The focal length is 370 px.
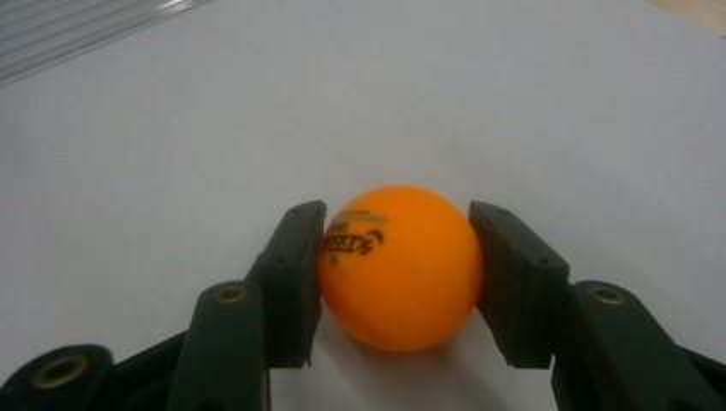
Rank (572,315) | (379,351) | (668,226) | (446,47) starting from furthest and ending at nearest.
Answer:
(446,47) → (668,226) → (379,351) → (572,315)

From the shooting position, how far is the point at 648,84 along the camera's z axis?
6.56 inches

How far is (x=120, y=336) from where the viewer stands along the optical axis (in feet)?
0.356

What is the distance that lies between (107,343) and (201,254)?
3.5 cm

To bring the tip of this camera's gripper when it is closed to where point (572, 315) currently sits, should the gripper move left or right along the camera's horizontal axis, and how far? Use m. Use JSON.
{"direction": "right", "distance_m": 0.027}

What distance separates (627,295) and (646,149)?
4.47 inches

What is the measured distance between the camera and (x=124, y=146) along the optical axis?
0.143 metres

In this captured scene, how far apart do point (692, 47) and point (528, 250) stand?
19.1 cm

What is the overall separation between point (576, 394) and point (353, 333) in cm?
4.1

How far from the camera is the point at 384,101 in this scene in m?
0.159

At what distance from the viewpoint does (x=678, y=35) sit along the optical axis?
185 mm

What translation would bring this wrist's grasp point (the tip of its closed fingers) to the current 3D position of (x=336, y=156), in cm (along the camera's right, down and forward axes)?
(-1.9, -2.5, 3.1)

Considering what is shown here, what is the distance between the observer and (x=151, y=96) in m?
0.157

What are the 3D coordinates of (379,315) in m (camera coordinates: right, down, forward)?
(0.003, 0.021, 0.069)

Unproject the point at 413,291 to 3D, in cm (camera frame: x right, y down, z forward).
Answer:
(0.9, 1.6, 6.8)

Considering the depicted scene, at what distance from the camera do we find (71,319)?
0.110 meters

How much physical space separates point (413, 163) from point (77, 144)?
0.427 ft

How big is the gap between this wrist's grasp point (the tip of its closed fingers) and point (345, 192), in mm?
30

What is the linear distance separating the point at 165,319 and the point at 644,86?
213mm

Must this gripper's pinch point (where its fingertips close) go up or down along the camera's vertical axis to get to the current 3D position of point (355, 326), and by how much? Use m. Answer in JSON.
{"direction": "down", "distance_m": 0.017}

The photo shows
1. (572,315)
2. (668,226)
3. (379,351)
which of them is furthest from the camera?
(668,226)

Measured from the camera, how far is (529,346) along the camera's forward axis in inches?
2.76

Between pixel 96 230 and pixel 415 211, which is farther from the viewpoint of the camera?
pixel 96 230

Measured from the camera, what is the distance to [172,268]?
119 mm

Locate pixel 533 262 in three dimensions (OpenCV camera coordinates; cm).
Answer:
(3.0, 1.0, 6.6)

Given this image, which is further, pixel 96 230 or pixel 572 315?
pixel 96 230

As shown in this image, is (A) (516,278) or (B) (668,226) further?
(B) (668,226)
